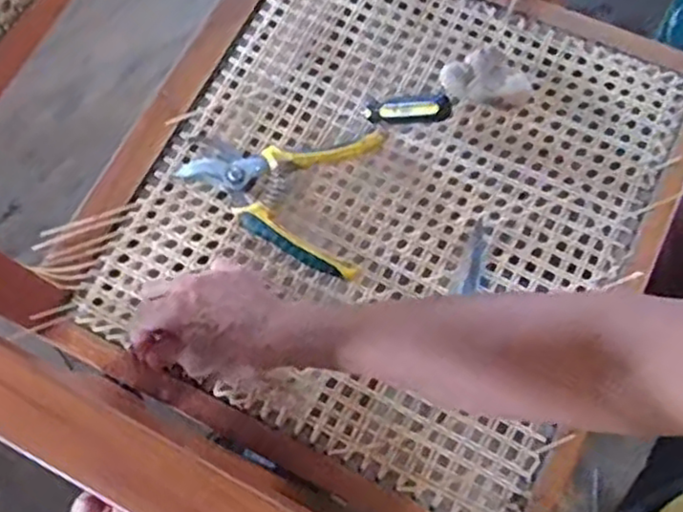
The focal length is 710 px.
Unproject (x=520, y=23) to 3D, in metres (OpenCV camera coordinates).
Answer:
(0.173, -0.225, 0.686)

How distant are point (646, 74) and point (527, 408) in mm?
381

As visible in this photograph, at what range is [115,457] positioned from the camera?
320 millimetres

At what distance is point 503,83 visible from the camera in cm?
64.8

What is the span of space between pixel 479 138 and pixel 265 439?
0.331 meters

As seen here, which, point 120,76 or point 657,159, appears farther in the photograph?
point 120,76

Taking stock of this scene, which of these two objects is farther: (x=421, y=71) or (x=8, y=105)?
(x=8, y=105)

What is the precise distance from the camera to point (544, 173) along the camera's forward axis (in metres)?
0.637

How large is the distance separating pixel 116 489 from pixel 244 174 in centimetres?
36.9

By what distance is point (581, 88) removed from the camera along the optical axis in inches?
25.88

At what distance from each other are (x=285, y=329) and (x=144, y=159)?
0.840 feet

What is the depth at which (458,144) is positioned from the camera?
2.133 feet

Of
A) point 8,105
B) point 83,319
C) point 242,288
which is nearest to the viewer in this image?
point 242,288

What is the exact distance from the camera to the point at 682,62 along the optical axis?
0.653 m

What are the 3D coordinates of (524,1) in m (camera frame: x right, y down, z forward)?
(0.178, -0.247, 0.687)

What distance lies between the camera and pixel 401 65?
26.91 inches

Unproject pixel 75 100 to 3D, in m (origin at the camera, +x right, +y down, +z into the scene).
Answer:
(-0.440, -0.257, 1.168)

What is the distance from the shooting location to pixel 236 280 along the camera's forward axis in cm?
56.1

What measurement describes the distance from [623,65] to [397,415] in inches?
15.25

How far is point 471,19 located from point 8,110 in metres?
0.805

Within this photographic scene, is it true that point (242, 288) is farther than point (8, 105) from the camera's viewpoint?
No

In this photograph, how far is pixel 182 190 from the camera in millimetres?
643

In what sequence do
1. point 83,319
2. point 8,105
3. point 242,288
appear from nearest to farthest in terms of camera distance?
point 242,288
point 83,319
point 8,105
